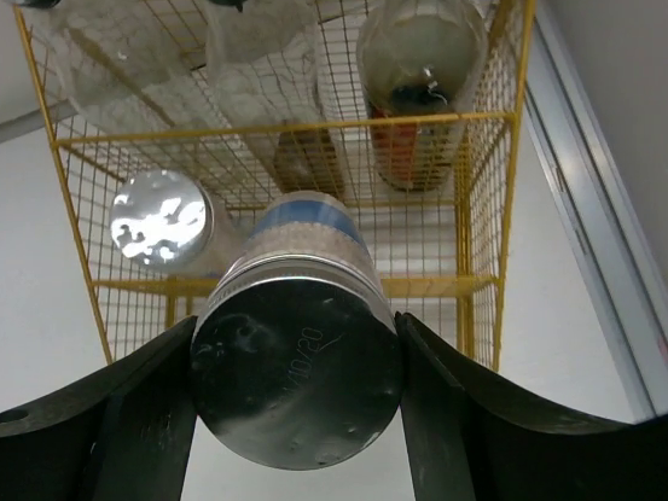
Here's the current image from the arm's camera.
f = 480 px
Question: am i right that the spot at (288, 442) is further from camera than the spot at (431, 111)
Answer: no

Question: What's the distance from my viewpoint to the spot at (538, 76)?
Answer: The estimated depth of the spot at (538, 76) from the camera is 45.1 centimeters.

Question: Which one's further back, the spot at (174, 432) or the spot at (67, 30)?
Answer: Of the spot at (174, 432) and the spot at (67, 30), the one farther from the camera is the spot at (67, 30).

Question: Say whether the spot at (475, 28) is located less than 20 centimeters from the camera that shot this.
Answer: no

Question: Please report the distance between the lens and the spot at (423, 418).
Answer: The estimated depth of the spot at (423, 418) from the camera is 11.1 centimeters.

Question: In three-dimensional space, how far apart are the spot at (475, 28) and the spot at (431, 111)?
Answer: Taking depth into account, the spot at (475, 28) and the spot at (431, 111) are 4.6 centimeters apart.

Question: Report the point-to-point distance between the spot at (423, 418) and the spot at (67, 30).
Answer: The 3D distance between the spot at (423, 418) and the spot at (67, 30) comes to 21.2 centimeters.

